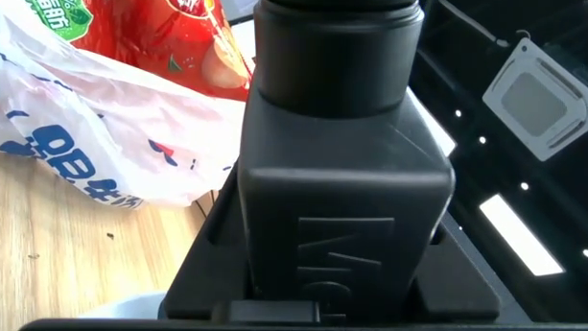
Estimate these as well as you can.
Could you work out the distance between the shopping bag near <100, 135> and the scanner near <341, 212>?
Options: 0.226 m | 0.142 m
0.142 m
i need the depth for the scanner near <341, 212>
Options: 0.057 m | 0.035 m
0.057 m
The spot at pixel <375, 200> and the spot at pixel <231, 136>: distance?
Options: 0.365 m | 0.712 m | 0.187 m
0.187 m
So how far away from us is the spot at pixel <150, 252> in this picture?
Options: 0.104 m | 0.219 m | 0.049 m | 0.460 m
0.219 m
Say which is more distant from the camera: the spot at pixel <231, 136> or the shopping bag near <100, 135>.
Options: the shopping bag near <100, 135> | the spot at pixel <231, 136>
the spot at pixel <231, 136>
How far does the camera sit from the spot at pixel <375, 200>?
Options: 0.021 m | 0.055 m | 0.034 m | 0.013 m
0.055 m
